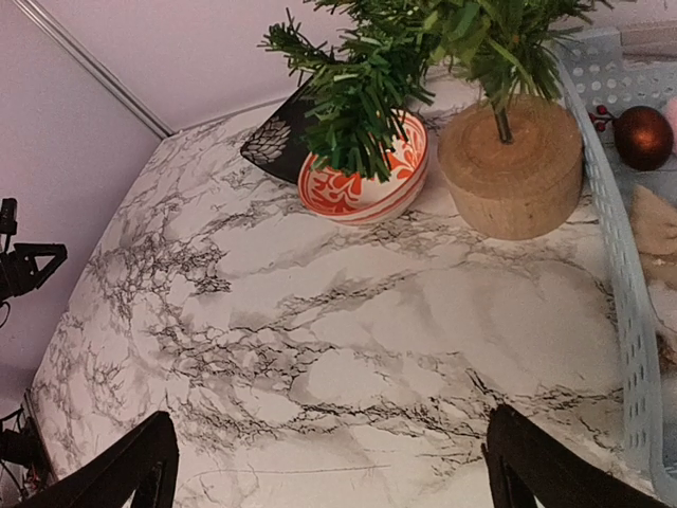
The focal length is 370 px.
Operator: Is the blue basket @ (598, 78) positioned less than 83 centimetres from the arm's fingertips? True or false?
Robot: true
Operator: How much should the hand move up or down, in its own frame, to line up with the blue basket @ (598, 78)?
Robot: up by 12.5 centimetres
